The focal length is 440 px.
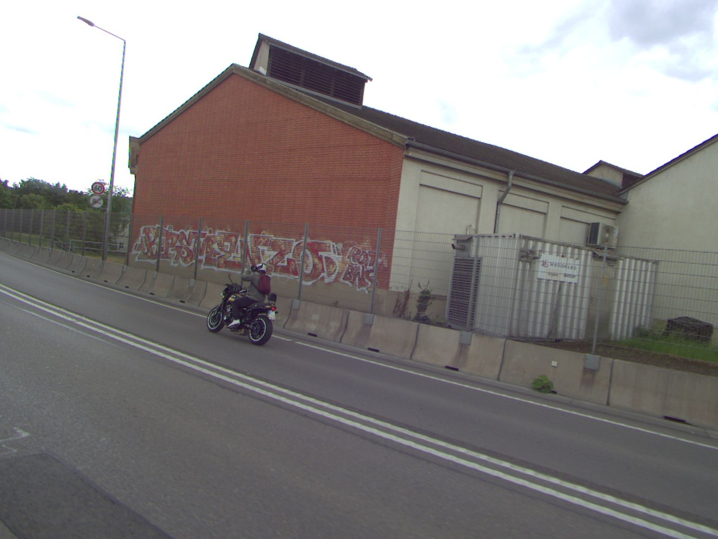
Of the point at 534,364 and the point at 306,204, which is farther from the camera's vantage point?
the point at 306,204

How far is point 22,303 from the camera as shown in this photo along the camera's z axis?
1048cm

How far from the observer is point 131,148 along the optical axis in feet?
70.2

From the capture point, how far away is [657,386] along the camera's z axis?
25.1 feet

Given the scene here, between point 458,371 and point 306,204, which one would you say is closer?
point 458,371

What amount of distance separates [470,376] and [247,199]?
37.3 ft

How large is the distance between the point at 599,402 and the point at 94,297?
13.7 metres

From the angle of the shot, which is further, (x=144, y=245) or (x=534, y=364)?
(x=144, y=245)

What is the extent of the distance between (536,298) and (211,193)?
1335 cm

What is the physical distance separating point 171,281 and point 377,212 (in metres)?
8.08

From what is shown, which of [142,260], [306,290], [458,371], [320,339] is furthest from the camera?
[142,260]

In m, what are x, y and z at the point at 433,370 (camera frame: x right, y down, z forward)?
(1.58, 2.04, 9.22)

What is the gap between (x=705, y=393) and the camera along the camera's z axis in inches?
287

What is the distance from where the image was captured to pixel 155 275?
17000 millimetres

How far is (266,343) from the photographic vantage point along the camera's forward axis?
9.58m

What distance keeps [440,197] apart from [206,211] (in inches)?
393

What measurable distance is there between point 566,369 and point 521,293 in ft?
8.46

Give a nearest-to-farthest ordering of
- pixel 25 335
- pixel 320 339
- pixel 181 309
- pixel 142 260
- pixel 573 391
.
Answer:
pixel 25 335 < pixel 573 391 < pixel 320 339 < pixel 181 309 < pixel 142 260

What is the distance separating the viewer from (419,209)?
531 inches

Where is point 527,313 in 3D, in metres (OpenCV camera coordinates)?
(4.20, 1.04, 10.81)

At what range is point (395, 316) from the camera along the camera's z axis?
43.1ft

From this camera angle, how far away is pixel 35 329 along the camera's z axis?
7.70 m

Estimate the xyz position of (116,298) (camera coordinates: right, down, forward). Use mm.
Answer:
(-7664, 881, 14309)
